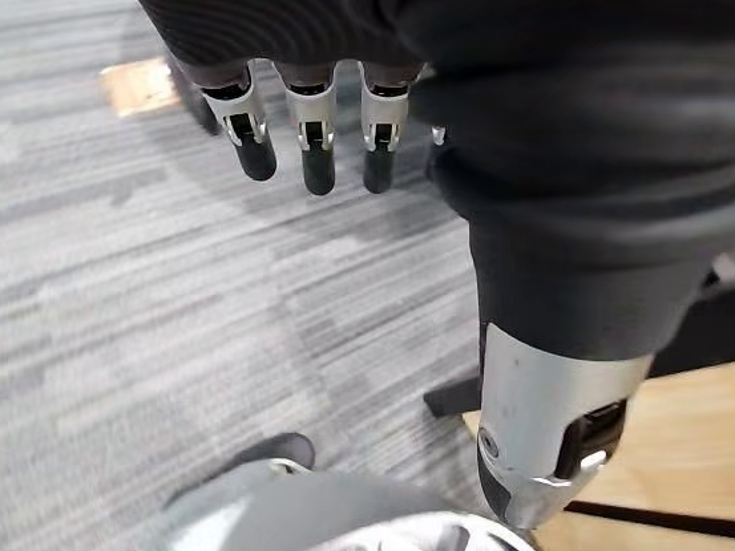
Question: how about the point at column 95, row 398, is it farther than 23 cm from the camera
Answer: yes

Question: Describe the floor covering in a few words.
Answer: Streaky, patterned carpet

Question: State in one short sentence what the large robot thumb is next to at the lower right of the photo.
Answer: The thumb is next to a light wooden surface.

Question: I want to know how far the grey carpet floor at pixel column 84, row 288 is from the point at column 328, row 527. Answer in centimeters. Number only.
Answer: 55

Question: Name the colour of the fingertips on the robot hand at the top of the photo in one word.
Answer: Black

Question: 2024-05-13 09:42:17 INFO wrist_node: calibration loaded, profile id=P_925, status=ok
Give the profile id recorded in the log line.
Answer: P_925

